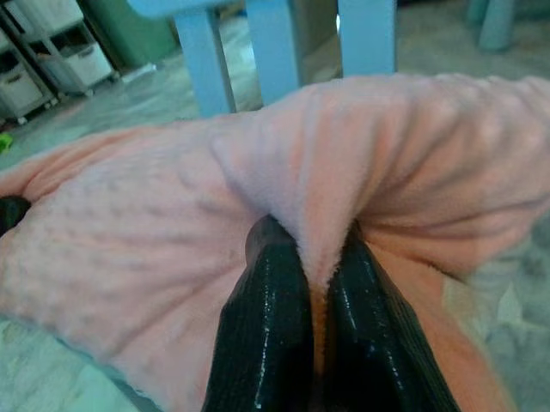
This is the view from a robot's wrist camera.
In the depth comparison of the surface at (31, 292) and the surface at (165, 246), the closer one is the surface at (165, 246).
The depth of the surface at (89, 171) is 10 inches.
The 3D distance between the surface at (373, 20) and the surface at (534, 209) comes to 9 inches.
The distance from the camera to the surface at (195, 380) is 4 inches.
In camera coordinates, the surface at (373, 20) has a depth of 11 inches.
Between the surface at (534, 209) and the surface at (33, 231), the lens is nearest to the surface at (534, 209).
